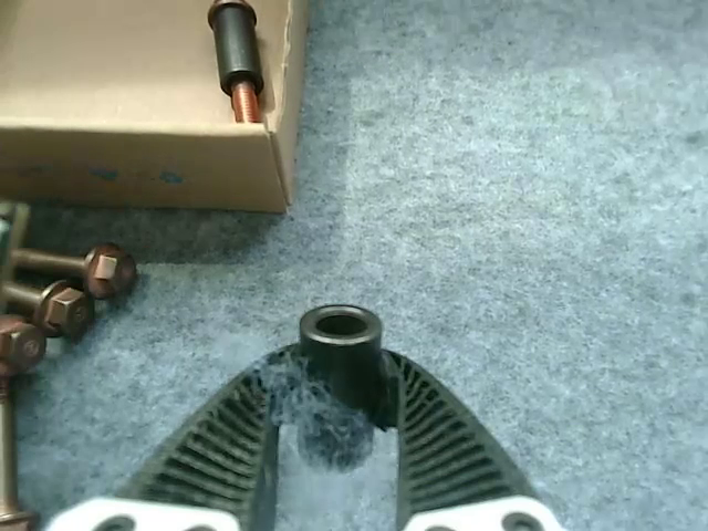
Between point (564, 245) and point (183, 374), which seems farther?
point (564, 245)

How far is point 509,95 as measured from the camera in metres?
0.225

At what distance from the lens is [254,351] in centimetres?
18.0

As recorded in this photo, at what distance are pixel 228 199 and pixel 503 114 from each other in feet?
0.409

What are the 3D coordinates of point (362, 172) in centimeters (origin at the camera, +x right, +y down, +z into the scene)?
(-0.2, -3.9, 20.8)

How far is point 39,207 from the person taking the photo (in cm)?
19.8

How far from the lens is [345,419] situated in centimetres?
10.7

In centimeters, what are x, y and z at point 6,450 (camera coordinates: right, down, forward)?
(-11.6, 5.9, 15.9)

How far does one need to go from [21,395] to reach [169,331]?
0.053 meters

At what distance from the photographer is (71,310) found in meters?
0.170

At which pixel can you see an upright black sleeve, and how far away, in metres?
(340, 337), 0.103 metres

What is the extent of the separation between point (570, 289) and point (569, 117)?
0.081 metres

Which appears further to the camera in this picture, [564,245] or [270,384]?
[564,245]

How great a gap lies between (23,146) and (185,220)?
2.26 inches

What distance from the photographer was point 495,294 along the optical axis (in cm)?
19.1

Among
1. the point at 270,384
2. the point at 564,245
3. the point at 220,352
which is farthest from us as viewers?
the point at 564,245

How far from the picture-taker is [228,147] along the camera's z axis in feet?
0.517

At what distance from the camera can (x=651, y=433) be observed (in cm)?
17.4
